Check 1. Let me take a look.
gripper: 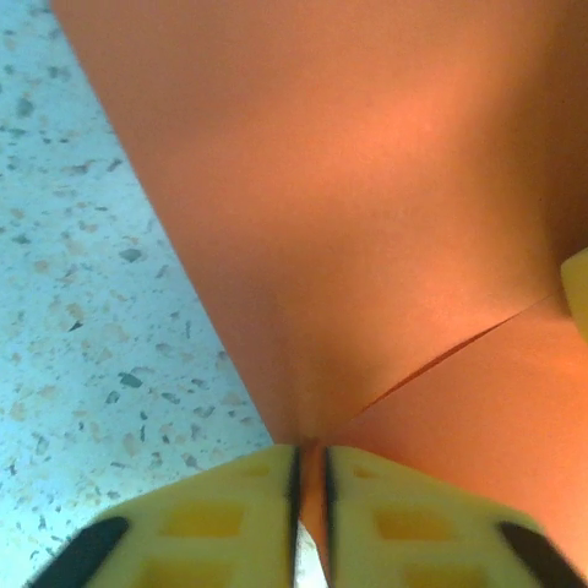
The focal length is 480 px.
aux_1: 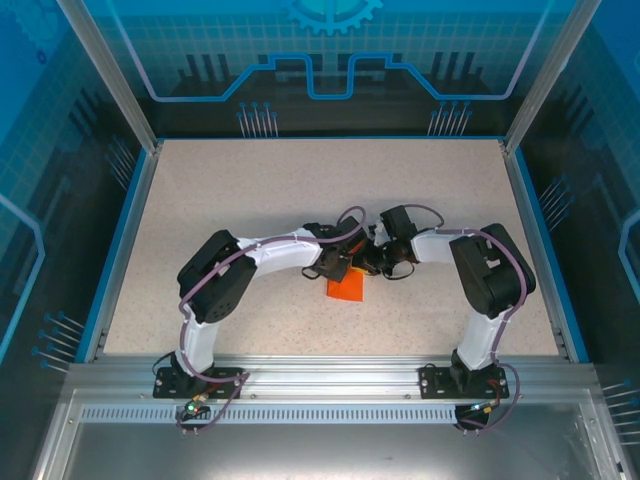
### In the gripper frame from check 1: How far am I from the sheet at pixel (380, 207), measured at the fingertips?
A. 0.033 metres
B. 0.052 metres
B.

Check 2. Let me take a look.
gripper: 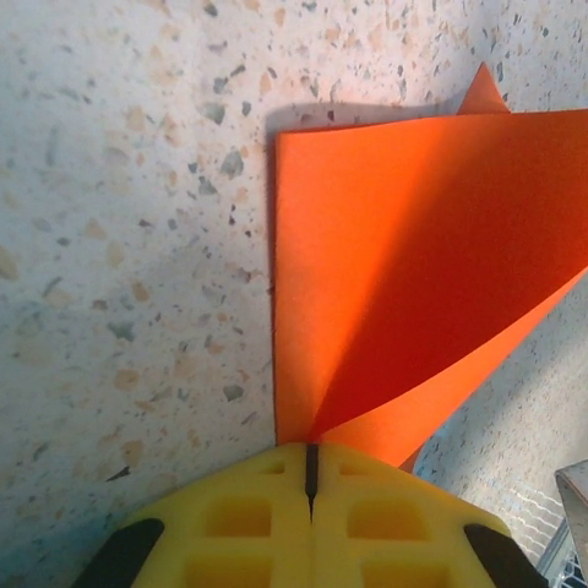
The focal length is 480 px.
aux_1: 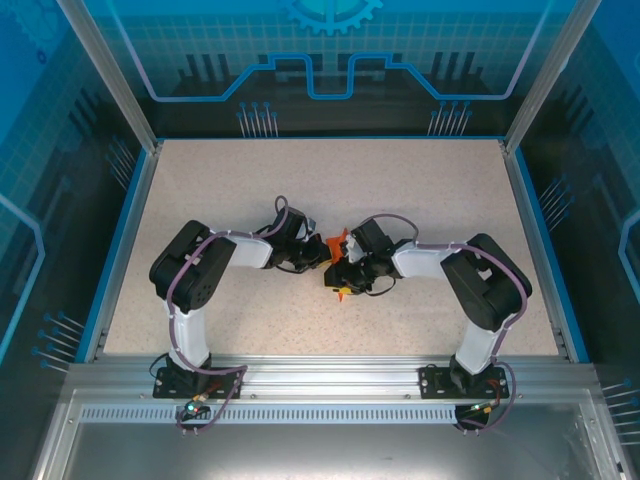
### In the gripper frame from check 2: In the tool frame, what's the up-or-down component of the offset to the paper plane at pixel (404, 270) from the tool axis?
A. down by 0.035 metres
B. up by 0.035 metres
B.

